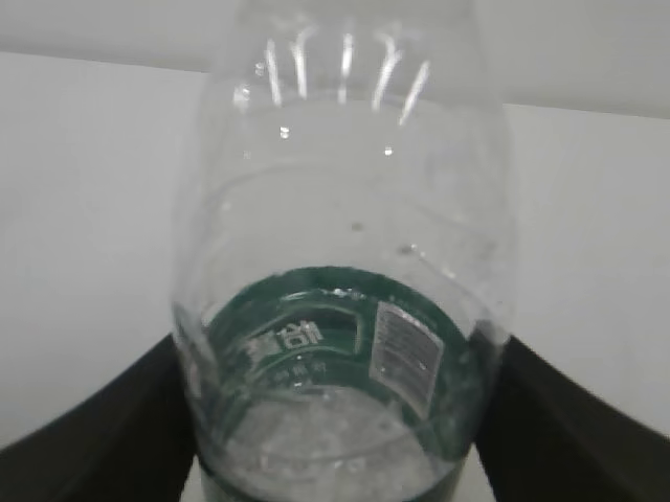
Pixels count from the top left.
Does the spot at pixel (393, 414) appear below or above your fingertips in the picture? below
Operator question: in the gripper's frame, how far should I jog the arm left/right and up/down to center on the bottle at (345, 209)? right 1.1 cm, down 3.4 cm
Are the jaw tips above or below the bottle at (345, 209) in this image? below
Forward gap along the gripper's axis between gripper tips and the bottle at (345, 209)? 16.7 cm
